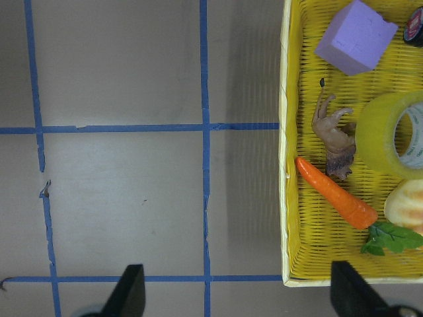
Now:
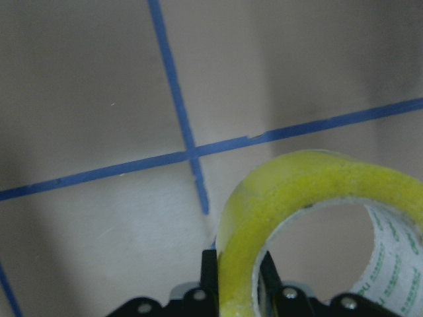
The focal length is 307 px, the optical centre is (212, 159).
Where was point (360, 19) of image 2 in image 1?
[149, 71]
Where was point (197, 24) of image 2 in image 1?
[53, 52]
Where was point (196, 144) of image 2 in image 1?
[42, 124]
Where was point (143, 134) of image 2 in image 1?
[9, 111]
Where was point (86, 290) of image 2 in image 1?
out of view
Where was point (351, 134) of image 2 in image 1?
[138, 138]
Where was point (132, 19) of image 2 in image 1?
[14, 39]
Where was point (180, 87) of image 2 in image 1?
[37, 87]
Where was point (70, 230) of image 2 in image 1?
out of view
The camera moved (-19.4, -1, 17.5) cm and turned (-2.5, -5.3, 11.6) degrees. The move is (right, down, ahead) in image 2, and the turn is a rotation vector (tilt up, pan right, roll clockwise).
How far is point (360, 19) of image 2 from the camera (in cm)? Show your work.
Same point in image 1: (149, 71)
Lens distortion: small
Corrected for the turn = (149, 71) rotated by (2.5, 5.3, -11.6) degrees = (160, 70)
Parallax in x = 160 − 360 = -200 px
Pixels from centre = 160 − 212 = -52 px
Depth = (focal length × move right − pixels from centre × move ahead) ÷ parallax = (307 × (-19.4) − (-52) × 17.5) ÷ (-200) = (-5955.8 − (-910)) ÷ (-200) = -5045.8 ÷ (-200) = 25.2 cm
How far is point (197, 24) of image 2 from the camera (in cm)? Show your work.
Same point in image 1: (53, 52)
Lens distortion: small
Corrected for the turn = (53, 52) rotated by (2.5, 5.3, -11.6) degrees = (67, 73)
Parallax in x = 67 − 197 = -130 px
Pixels from centre = 67 − 212 = -145 px
Depth = (focal length × move right − pixels from centre × move ahead) ÷ parallax = (307 × (-19.4) − (-145) × 17.5) ÷ (-130) = (-5955.8 − (-2537.5)) ÷ (-130) = -3418.3 ÷ (-130) = 26.3 cm
